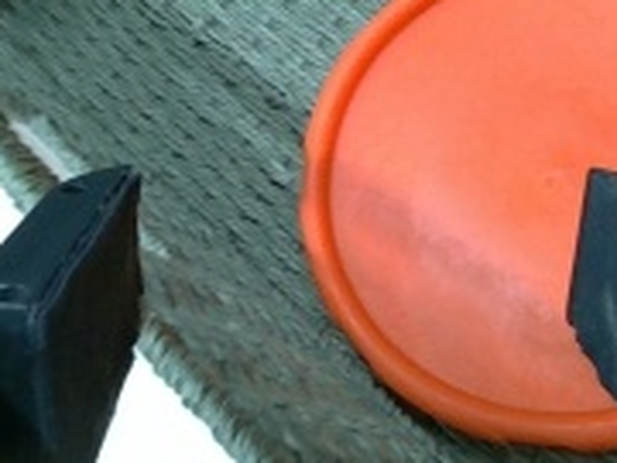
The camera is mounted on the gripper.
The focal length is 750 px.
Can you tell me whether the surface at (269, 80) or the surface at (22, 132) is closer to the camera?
the surface at (22, 132)
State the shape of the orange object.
It is round, with a raised rim along its edge.
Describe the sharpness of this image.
Slightly blurry and low resolution
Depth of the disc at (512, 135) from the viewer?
223 mm
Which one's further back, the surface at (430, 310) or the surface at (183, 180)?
the surface at (183, 180)
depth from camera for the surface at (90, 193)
92 mm
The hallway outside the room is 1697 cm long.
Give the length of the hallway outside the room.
1697 cm
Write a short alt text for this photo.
An orange disc lies on a grey-green woven mat between two dark gripper fingers.
